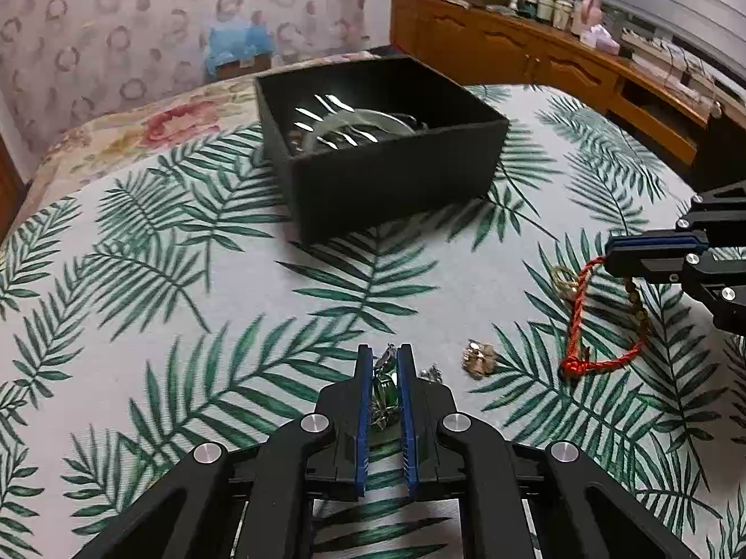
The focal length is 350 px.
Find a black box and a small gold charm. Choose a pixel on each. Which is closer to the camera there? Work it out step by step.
Black box: pixel (386, 167), depth ≈ 16.7 cm
Small gold charm: pixel (479, 358), depth ≈ 14.5 cm
Comparison: 14.5 < 16.7
Closer: small gold charm
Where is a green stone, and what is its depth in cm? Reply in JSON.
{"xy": [386, 388], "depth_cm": 12.3}
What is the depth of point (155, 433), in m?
0.114
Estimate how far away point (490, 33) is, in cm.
129.0
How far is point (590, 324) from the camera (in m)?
0.162
